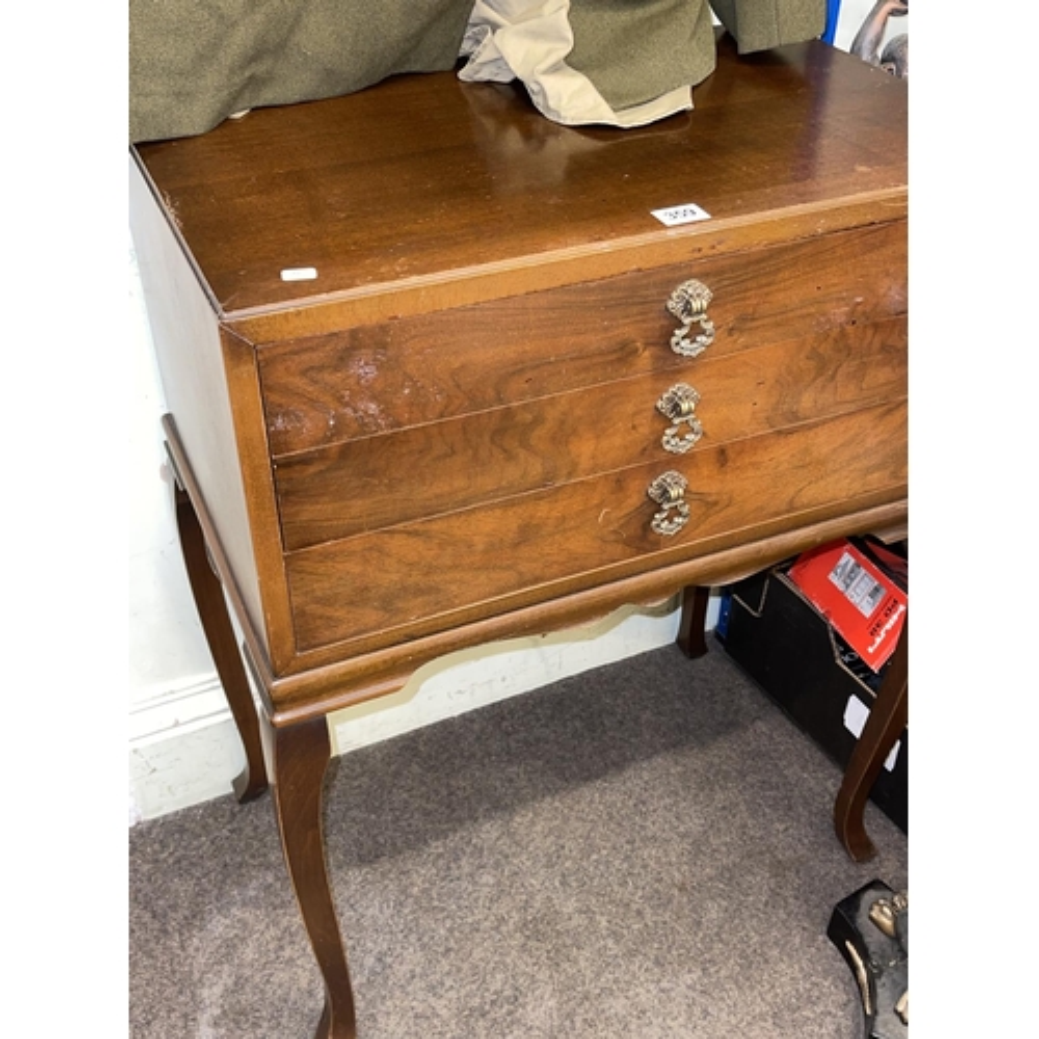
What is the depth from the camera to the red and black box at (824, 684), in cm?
147.3
